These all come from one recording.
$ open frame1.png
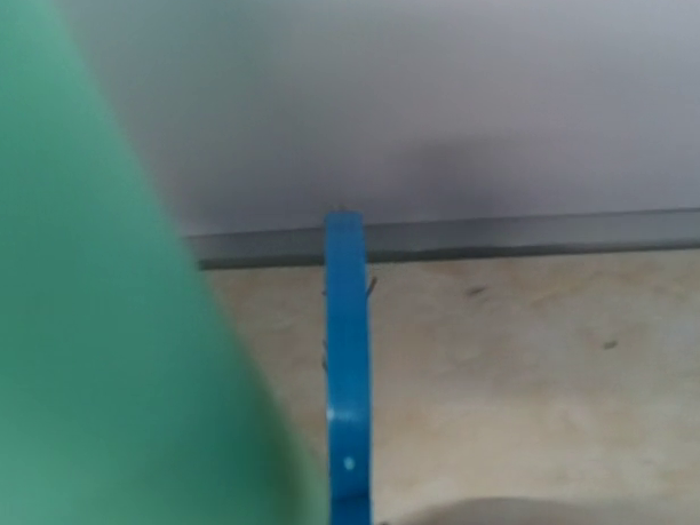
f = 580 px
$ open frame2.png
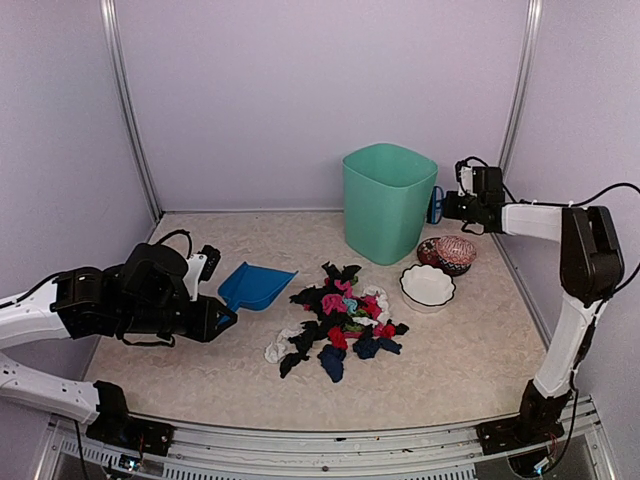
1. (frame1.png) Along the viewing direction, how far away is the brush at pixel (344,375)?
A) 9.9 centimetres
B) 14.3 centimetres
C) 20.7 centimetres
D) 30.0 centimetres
A)
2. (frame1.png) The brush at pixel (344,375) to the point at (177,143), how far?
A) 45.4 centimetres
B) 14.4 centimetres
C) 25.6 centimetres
C)
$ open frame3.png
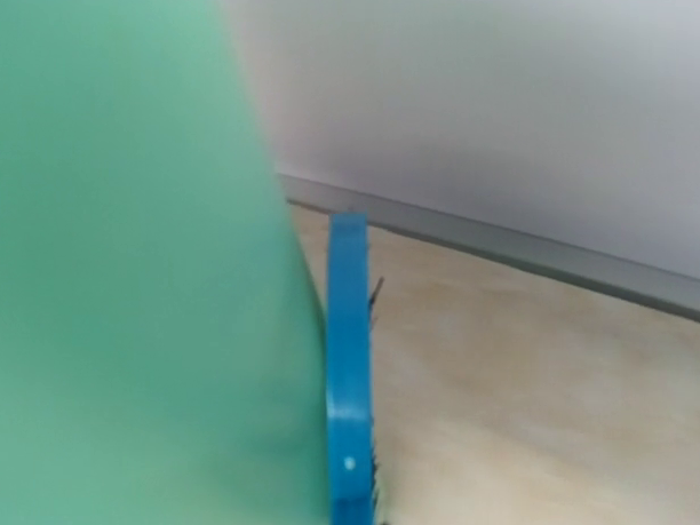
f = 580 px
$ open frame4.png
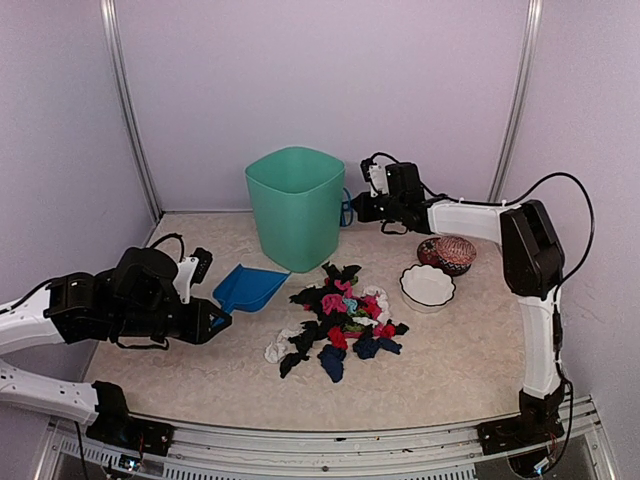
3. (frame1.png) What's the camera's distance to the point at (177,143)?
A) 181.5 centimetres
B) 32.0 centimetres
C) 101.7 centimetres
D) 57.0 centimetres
B)
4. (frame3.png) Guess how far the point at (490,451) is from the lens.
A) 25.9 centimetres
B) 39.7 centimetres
A)
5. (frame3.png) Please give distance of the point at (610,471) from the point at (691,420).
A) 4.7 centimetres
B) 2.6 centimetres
A)
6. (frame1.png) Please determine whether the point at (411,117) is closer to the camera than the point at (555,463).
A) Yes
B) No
B)
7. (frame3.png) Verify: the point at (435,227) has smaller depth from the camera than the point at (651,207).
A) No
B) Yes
A)
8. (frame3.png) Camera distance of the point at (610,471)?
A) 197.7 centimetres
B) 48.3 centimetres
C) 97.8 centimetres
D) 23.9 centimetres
D)
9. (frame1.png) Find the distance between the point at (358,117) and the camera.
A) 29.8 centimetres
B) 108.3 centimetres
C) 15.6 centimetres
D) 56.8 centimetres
A)
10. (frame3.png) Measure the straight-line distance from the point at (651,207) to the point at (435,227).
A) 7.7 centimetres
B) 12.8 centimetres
B)
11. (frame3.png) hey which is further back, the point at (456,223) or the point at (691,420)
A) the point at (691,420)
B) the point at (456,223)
B)
